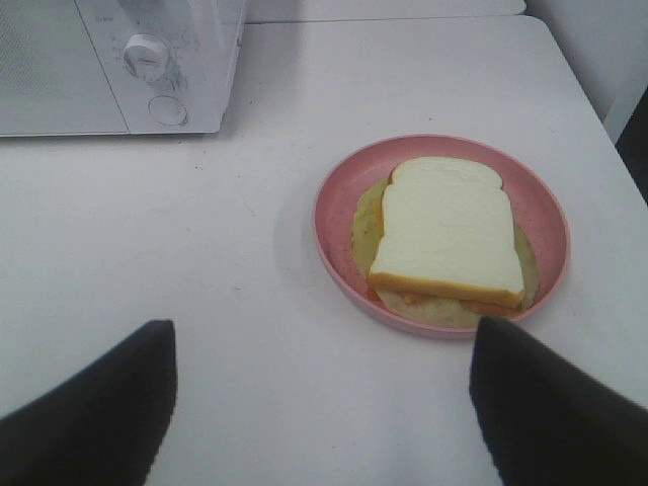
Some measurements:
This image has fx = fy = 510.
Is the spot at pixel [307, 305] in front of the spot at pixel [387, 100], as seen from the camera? yes
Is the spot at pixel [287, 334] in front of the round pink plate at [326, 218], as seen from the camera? yes
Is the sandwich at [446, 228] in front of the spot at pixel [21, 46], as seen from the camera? yes
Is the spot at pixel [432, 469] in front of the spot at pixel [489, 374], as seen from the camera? no
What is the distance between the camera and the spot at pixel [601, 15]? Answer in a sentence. The spot at pixel [601, 15] appears at a camera distance of 22.4 inches.
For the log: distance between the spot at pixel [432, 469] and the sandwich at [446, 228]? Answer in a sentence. The straight-line distance between the spot at pixel [432, 469] and the sandwich at [446, 228] is 6.6 inches.
